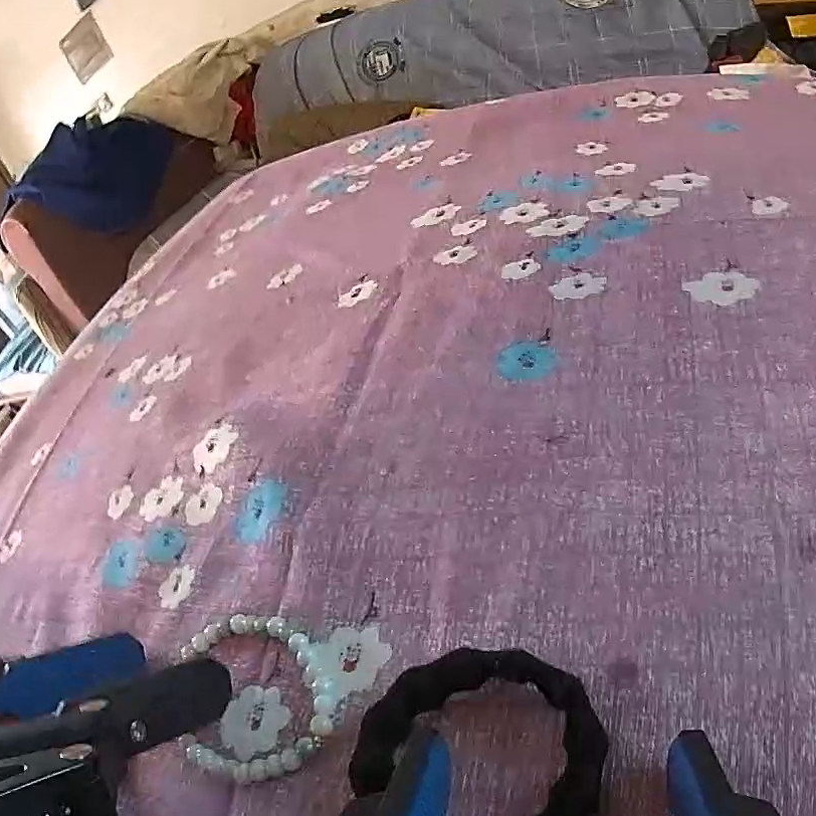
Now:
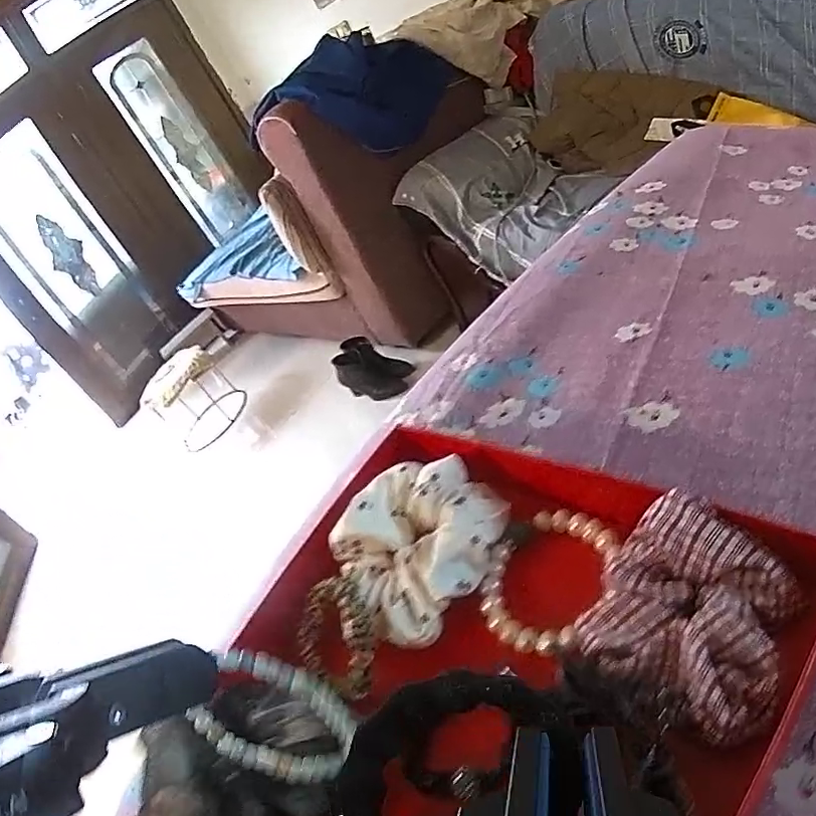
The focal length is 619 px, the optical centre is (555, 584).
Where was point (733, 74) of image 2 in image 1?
[430, 85]
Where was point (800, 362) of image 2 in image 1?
[104, 455]
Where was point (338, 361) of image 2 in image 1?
hidden
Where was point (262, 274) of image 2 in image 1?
[36, 368]
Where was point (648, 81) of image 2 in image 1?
[352, 110]
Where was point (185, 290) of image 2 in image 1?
out of view
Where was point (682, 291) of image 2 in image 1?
[87, 396]
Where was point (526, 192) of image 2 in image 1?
hidden
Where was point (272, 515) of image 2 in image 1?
hidden
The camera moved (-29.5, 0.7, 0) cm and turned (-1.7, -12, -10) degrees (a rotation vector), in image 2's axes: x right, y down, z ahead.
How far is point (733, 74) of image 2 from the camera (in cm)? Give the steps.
In image 1: (430, 85)
Lens distortion: too large to triangulate
Depth by eye ≈ 109.4 cm
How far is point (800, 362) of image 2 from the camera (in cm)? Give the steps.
In image 1: (104, 455)
Lens distortion: too large to triangulate
Depth by eye ≈ 29.8 cm
